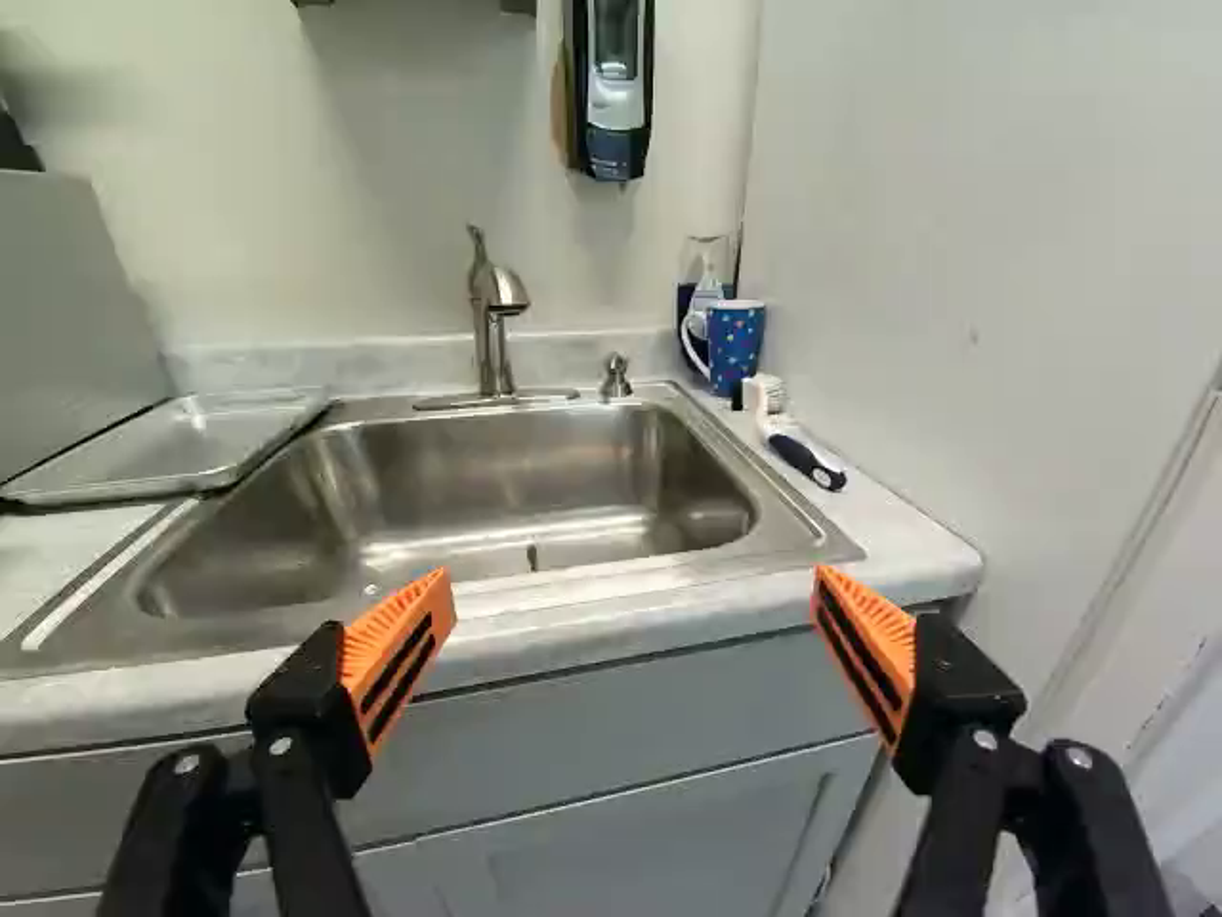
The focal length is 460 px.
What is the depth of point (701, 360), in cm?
77.7
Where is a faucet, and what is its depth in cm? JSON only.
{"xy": [497, 308], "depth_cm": 49.8}
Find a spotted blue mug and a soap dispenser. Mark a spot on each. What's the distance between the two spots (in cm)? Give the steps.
Spotted blue mug: pixel (732, 342), depth ≈ 69.6 cm
Soap dispenser: pixel (615, 88), depth ≈ 59.9 cm
Gap across the image ≈ 35.7 cm
Depth gap = 69.6 - 59.9 = 9.7 cm
Straight-line distance = √(gap across the image² + depth gap²) = √(35.7² + 9.7²) = 37.0 cm
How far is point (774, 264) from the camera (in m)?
0.67
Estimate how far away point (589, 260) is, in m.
0.78
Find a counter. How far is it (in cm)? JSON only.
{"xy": [896, 543], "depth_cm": 38.7}
